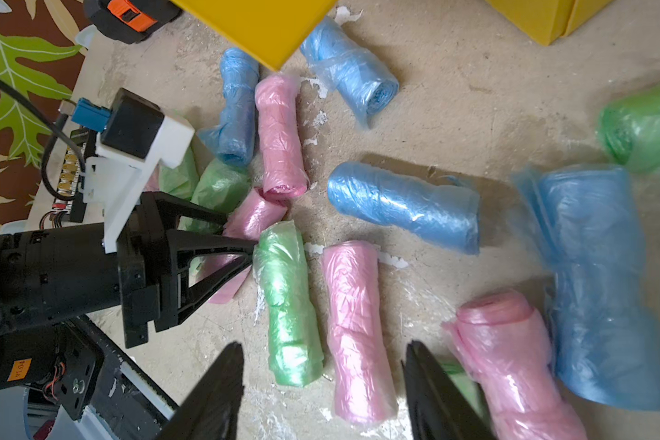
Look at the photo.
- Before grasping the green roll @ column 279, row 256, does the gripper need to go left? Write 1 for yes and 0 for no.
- 1
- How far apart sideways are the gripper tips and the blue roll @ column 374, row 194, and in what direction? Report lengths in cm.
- 3.3 centimetres right.
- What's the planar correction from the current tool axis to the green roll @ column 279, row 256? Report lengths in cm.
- 3.4 centimetres left, then 6.4 centimetres down.
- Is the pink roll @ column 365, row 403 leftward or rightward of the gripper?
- Right.
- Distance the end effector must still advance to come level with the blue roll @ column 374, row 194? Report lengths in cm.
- 11.8 centimetres.
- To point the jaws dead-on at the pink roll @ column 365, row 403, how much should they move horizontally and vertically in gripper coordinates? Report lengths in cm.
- 2.5 centimetres right, then 10.5 centimetres down.
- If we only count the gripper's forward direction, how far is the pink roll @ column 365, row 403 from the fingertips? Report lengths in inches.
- 1.9 inches.
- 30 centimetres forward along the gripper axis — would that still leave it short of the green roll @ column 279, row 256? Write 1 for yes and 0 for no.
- 0
